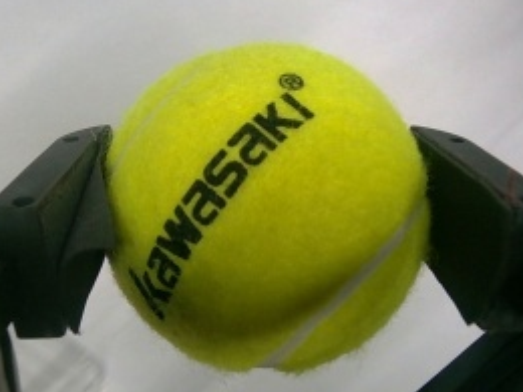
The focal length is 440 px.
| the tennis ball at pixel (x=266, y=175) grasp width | 6.1 centimetres |
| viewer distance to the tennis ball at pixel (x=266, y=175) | 7.3 centimetres |
